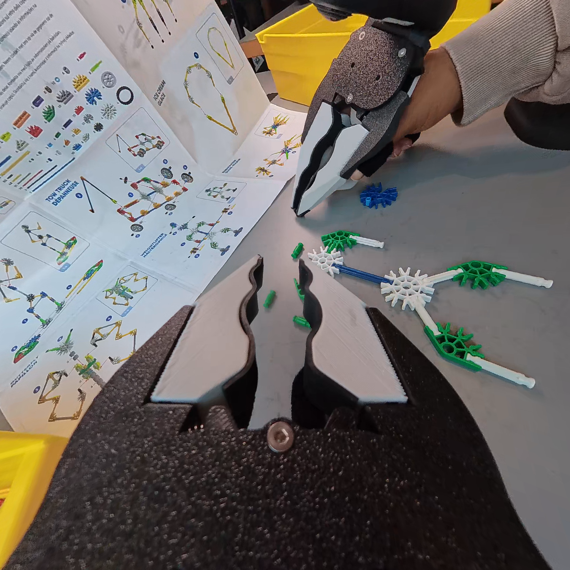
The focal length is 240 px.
### Find the depth of the spot at <284, 247>. I need it in inches. Round it.
10 in

### Check whether the spot at <209, 191> lies at a greater depth than the spot at <268, 506>. Reply YES or NO.
YES

### is the camera less than 3.1 in away from the spot at <316, 311>
Reply YES or NO.
NO

